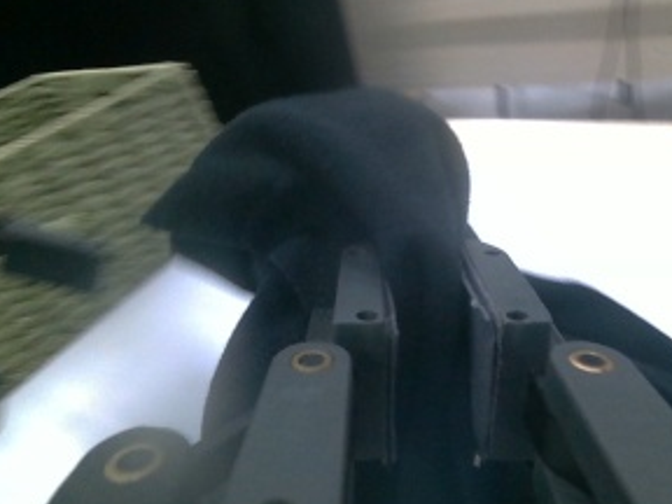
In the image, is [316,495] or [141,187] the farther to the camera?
[141,187]

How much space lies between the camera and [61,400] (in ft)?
1.006

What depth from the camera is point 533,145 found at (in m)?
0.400

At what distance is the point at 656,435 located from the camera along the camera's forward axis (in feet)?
0.171

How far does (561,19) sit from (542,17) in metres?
0.047

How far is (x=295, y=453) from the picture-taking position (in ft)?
0.177

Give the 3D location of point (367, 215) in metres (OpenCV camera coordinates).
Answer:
(0.007, -0.008, 0.107)

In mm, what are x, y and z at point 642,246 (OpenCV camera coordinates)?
(161, -3, 253)

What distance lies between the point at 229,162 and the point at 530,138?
0.335m

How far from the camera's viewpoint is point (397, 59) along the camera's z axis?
159.4 cm

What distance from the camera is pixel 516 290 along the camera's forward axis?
84 millimetres

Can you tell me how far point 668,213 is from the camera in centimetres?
26.4

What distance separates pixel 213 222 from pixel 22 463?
0.221m

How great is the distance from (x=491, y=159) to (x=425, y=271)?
13.25 inches

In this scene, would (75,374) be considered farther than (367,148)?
Yes

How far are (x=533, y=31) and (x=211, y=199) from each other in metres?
1.400

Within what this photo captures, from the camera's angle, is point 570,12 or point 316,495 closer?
point 316,495

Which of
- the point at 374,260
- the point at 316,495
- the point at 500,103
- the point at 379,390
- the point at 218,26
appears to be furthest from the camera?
the point at 500,103

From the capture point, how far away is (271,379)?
0.221ft

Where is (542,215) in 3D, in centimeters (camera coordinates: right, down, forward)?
(12.5, -2.2, 29.8)

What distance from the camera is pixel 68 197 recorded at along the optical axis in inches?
13.23

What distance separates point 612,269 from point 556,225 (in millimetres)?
48

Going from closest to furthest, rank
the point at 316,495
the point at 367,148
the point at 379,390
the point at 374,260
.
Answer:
the point at 316,495 < the point at 379,390 < the point at 374,260 < the point at 367,148
